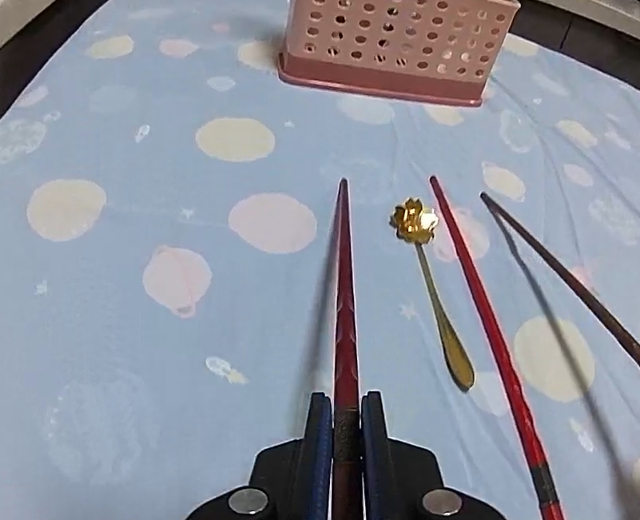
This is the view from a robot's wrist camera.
[INFO] viewer distance to pixel (96,253): 238mm.
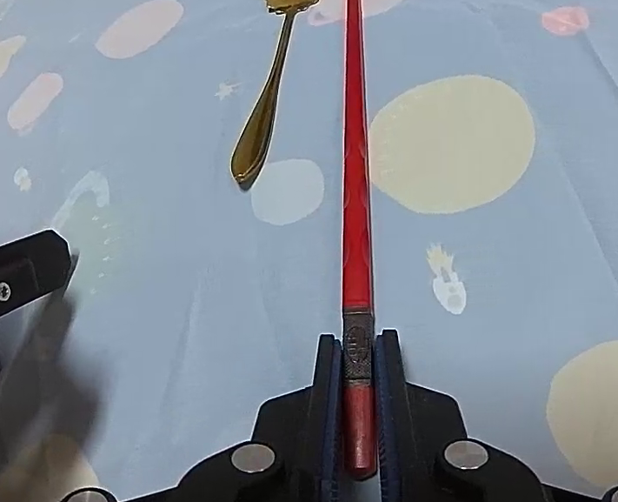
[INFO] viewer distance to pixel (210,216): 164mm.
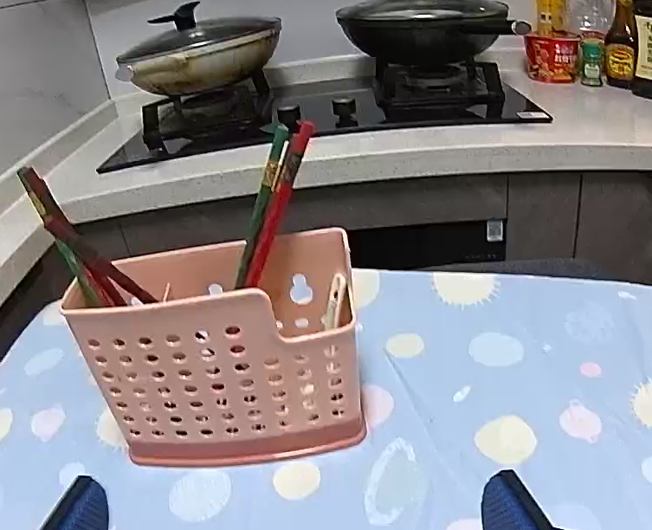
[INFO] viewer distance to pixel (348,74): 1208mm.
